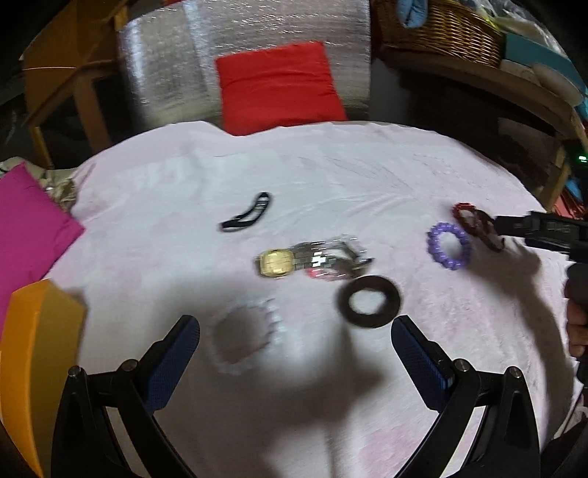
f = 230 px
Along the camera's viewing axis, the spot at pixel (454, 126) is 0.645 m out.
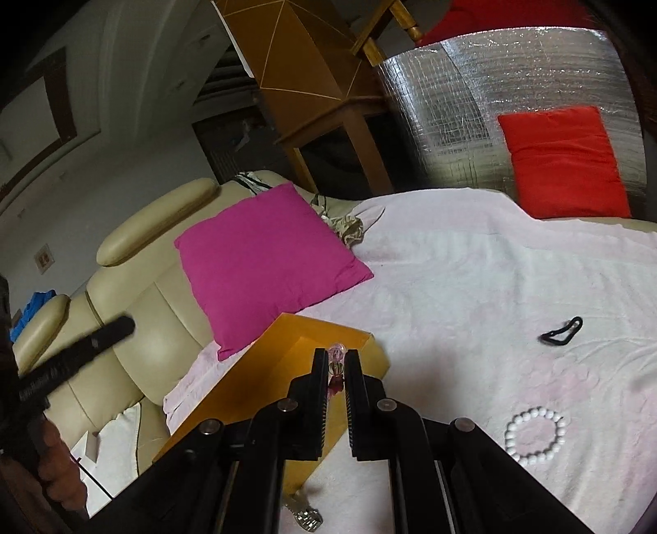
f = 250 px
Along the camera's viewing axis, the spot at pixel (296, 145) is 0.962 m out.
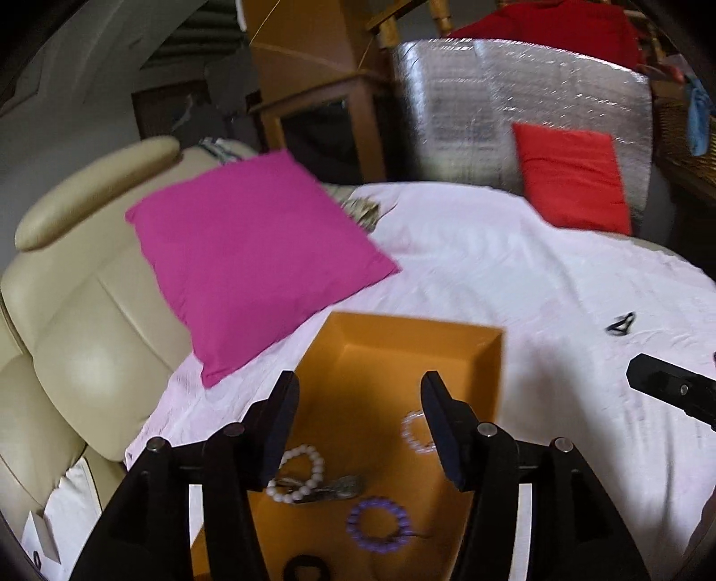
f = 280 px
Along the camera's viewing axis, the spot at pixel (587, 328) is 0.287 m out.
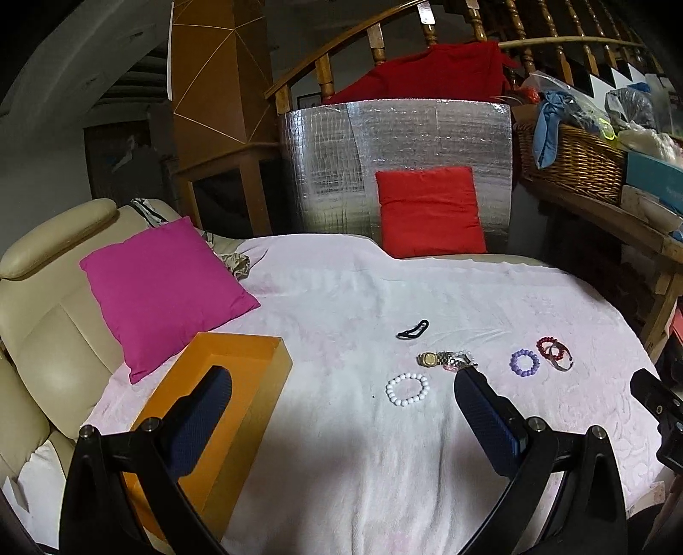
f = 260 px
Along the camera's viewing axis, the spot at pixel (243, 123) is 0.820 m out.
